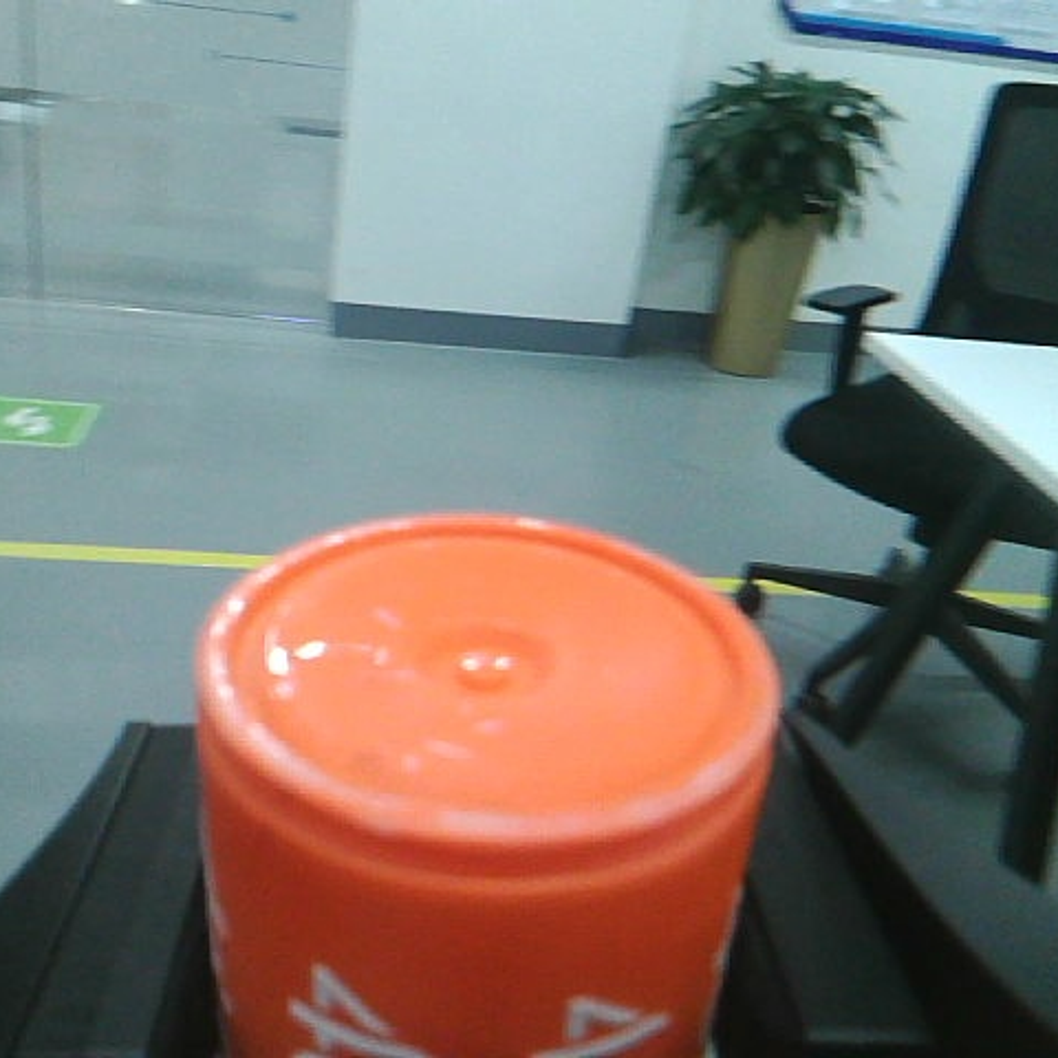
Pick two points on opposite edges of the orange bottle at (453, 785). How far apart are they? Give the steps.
Actual span: about 4.4 cm
Edges: (201, 785), (765, 785)
Apparent span = 765 - 201 = 564 px
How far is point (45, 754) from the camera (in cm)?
157.7
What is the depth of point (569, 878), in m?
0.072
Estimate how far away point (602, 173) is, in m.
3.461
